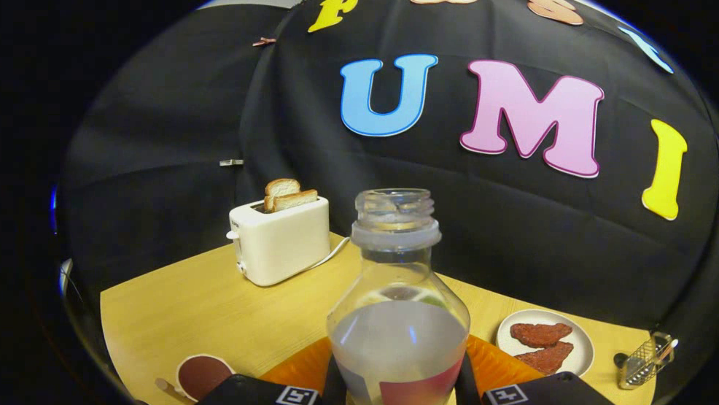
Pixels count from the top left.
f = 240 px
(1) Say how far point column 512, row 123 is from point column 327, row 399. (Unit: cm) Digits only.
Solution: 60.1
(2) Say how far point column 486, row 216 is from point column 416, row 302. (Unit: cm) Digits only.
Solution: 51.1
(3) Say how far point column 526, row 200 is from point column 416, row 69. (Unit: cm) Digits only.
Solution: 48.8
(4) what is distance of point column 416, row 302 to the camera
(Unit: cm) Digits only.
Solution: 8.0
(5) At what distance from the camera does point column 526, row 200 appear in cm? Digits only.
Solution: 44.6
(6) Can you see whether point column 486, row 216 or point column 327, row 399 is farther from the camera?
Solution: point column 486, row 216
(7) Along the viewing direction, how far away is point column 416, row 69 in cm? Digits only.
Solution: 55.3
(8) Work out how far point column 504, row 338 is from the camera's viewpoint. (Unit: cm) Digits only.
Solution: 26.6
